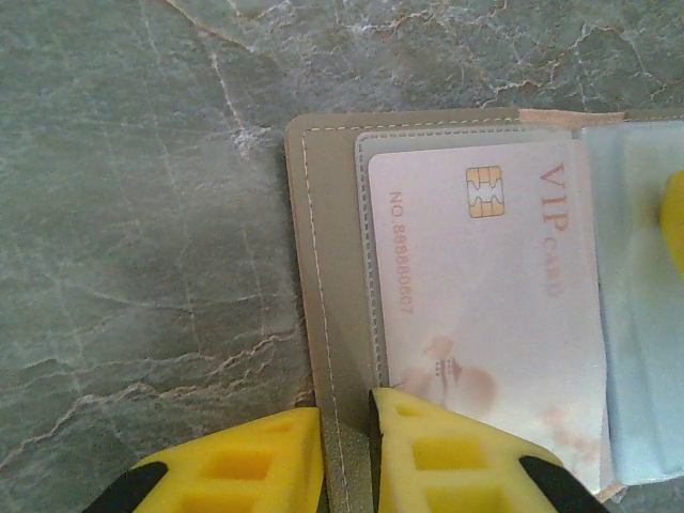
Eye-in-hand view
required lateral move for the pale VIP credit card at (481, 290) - right
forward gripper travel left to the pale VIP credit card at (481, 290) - 0.6 inches
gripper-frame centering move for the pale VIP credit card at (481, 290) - 1.3 inches right, 0.9 inches up
